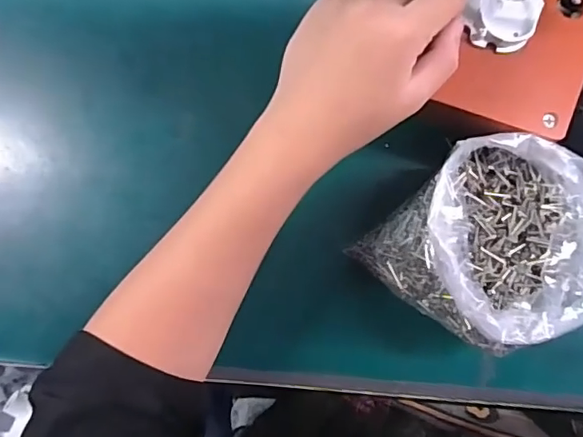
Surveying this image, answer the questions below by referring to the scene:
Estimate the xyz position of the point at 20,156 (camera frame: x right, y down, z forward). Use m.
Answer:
(-0.195, -0.044, 0.395)

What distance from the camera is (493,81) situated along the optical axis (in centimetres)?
29.9

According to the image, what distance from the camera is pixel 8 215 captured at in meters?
0.39

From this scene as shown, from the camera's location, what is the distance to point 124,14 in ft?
1.29

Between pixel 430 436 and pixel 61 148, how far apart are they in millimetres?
330

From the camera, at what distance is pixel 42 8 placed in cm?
39.9

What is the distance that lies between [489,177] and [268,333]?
0.17m

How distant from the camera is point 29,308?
0.38 meters

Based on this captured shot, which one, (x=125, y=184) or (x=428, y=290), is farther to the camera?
(x=125, y=184)

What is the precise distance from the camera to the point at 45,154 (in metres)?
0.40

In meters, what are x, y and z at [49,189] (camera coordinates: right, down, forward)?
(-0.175, -0.020, 0.395)

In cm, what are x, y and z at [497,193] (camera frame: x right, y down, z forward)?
(12.4, -1.4, 31.6)

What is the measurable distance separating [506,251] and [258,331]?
6.59 inches

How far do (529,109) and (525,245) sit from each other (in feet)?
0.25

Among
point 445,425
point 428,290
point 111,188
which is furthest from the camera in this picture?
point 111,188

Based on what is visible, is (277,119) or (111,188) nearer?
(277,119)

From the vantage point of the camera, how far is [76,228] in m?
0.39

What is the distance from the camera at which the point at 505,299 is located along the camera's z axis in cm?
29.5

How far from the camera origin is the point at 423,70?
283mm

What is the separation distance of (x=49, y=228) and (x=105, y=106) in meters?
0.10

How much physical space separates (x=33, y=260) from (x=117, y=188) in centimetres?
7.7

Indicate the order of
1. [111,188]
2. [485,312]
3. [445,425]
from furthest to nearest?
[111,188]
[445,425]
[485,312]
